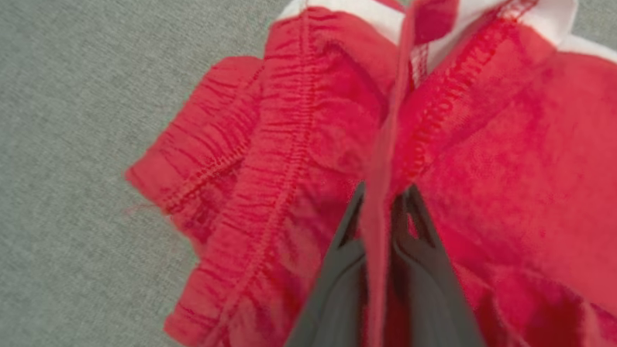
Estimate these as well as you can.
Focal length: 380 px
Point (46, 227) lies at roughly 170 mm from the camera.
Of the pair point (332, 40) and point (162, 293), the one farther out is point (162, 293).
Point (129, 74) appears at a camera distance of 171 mm.
As far as I can tell, point (217, 36) is 168 mm from the camera.
